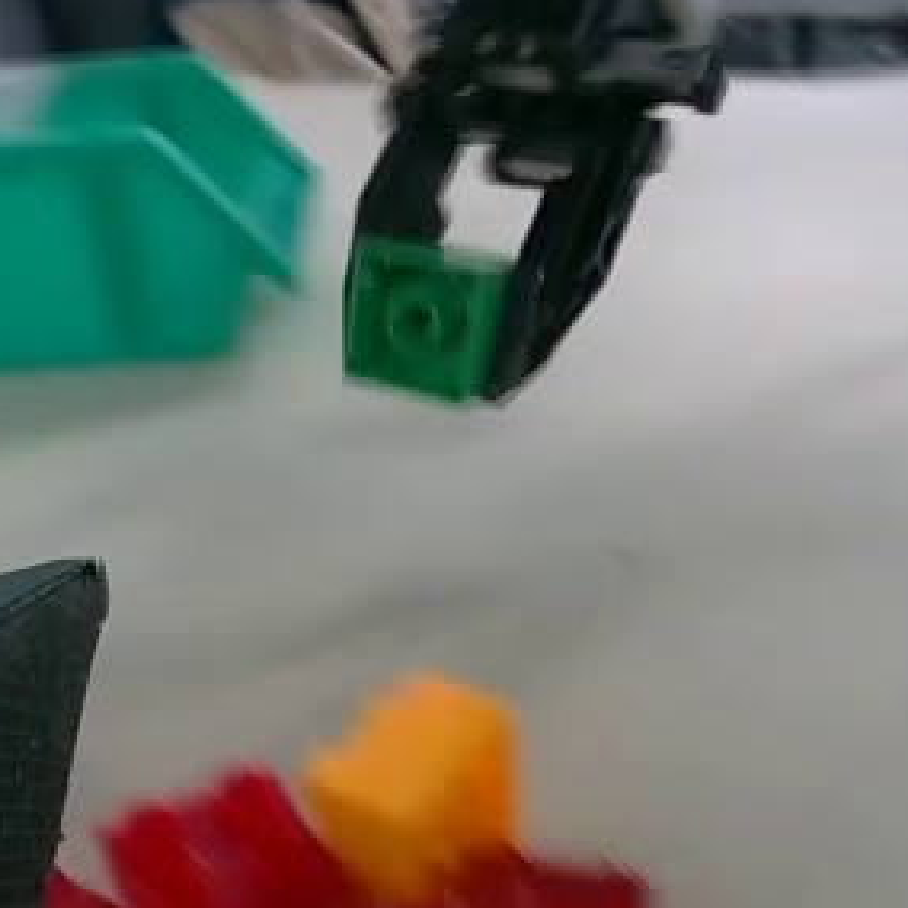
[request] Determine whether the green block @ 426,305 is wider than 2 cm. (yes/no)
[reply] yes
